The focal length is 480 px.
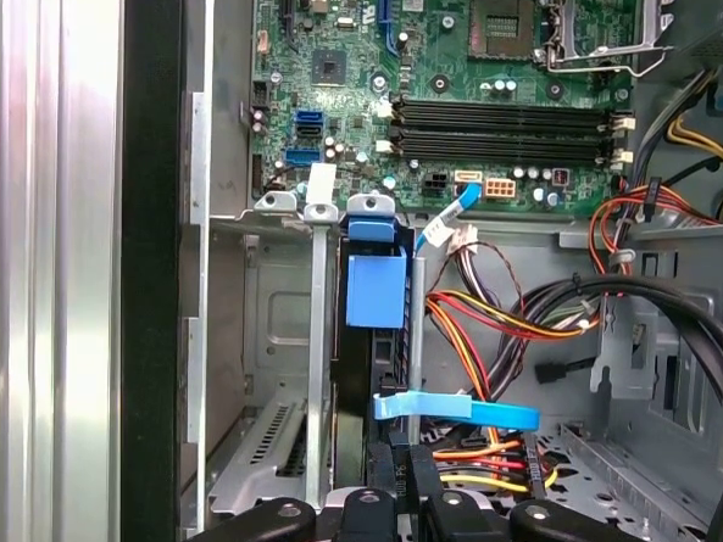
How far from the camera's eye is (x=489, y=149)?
30.6 cm

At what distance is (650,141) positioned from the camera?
0.300m

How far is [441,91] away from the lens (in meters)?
0.310

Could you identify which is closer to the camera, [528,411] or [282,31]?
[528,411]

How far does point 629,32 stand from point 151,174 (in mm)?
300

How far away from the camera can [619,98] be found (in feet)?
1.010

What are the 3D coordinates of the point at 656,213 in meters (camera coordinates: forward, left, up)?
(0.279, -0.173, 0.034)

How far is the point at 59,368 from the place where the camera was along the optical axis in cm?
33.5

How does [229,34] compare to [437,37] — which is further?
[437,37]

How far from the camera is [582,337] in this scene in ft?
1.072

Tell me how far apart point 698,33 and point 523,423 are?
0.797 ft

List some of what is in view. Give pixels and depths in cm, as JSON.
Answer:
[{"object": "disk", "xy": [373, 350], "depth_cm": 17.9}]

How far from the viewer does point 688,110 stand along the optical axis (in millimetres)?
317

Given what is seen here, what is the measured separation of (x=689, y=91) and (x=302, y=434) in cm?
31.3

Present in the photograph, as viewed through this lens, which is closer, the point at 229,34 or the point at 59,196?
the point at 229,34

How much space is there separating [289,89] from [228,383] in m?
0.187

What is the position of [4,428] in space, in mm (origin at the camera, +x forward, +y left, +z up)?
(335, 250, -110)

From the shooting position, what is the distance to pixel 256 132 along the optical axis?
309 millimetres
